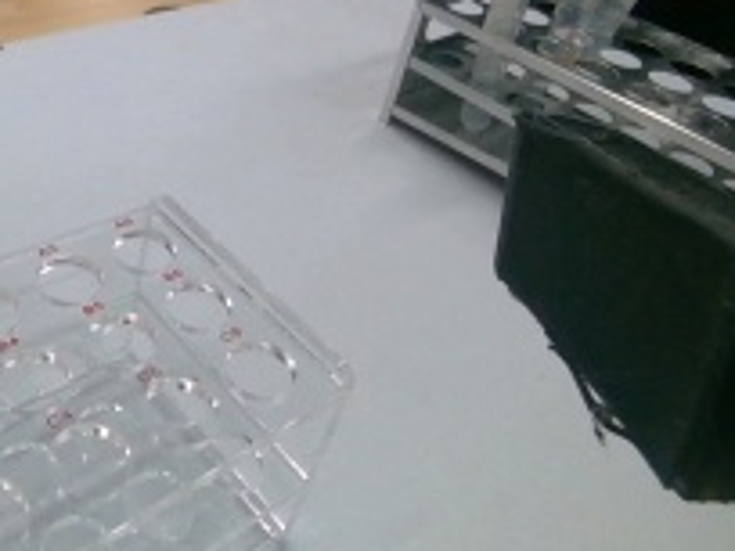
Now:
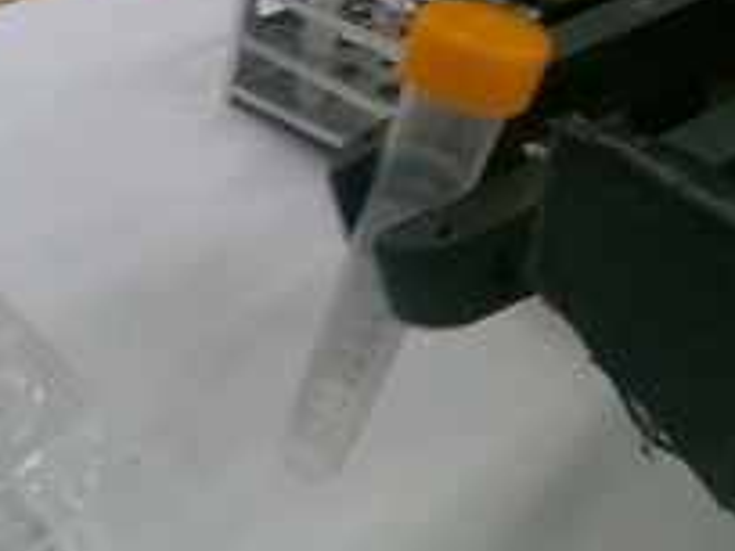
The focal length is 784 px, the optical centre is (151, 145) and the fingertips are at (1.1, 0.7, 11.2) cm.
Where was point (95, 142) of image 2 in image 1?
[260, 149]
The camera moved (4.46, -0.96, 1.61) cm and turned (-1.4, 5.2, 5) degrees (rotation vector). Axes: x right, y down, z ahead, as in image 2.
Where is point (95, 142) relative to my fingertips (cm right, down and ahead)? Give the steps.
In image 1: (260, 149)
Lens distortion: small
Corrected for the turn = (260, 149) rotated by (1.4, -5.2, -5) degrees = (187, 124)
Shift in x = 187 - 95 = 92 px
Pixels from centre = 187 - 151 = 36 px
Depth = (focal length × move right - pixels from centre × move ahead) / shift = (784 × 4.46 - 36 × 1.61) / 92 = (3496.64 - 57.96) / 92 = 3438.68 / 92 = 37.4 cm
Right of the camera = (x - centre x) × depth / focal length = (95 - 151) × 37.4 / 784 = -2.7 cm
Down from the camera = (y - centre y) × depth / focal length = (142 - 145) × 37.4 / 784 = -0.1 cm
From the fingertips = (right, down, depth) - fingertips = (-2.7, -0.1, 37.4) - (1.1, 0.7, 11.2) = (-3.8, -0.8, 26.2) cm
Between the fingers? no
